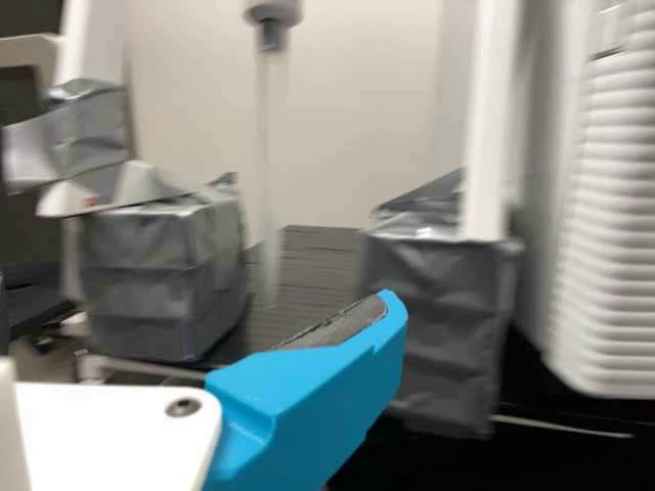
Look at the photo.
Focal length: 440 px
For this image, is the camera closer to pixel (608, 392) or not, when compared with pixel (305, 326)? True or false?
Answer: true
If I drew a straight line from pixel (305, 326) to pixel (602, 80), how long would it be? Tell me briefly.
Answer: Estimated: 0.282m.
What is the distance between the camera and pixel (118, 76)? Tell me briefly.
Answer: Roughly 0.324m.
